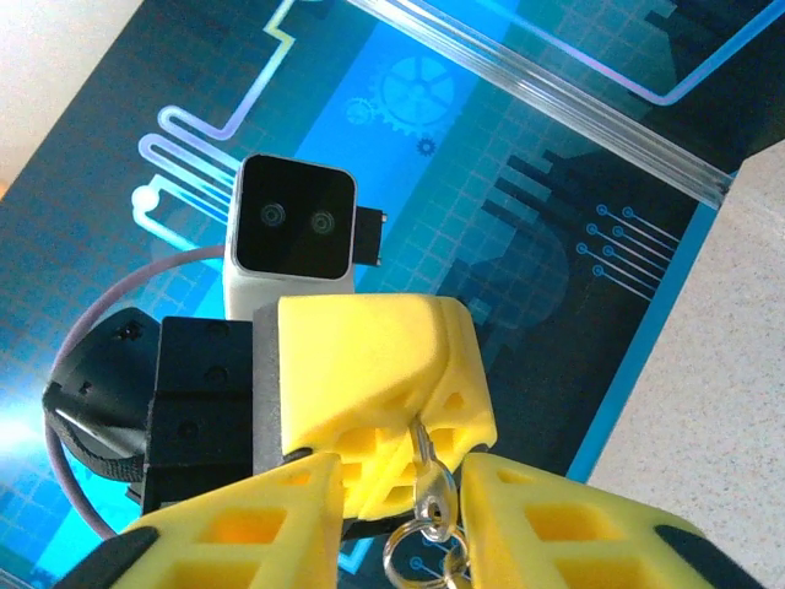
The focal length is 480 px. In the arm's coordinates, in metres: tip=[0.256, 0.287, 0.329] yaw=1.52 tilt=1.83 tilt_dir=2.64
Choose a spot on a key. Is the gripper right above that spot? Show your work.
Key: pixel (426, 481)
Going straight down, the gripper lands at: (401, 477)
Offset right in the image ≈ 0.001 m
Offset up in the image ≈ 0.004 m
Image right, in the arm's axes = (cos(yaw), sin(yaw)) = (cos(1.52), sin(1.52)) = (0.051, 0.999)
Image up, in the arm's axes = (-sin(yaw), cos(yaw)) = (-0.999, 0.051)
Move = offset right * image right + offset up * image up = 0.001 * (0.051, 0.999) + 0.004 * (-0.999, 0.051) = (-0.004, 0.001) m
Target = tip + move = (0.256, 0.287) + (-0.004, 0.001) = (0.252, 0.288) m
Distance to move = sqrt((-0.004)^2 + 0.001^2) = 0.004 m
Lined up (within 0.02 m)? 0.004 < 0.02, so yes
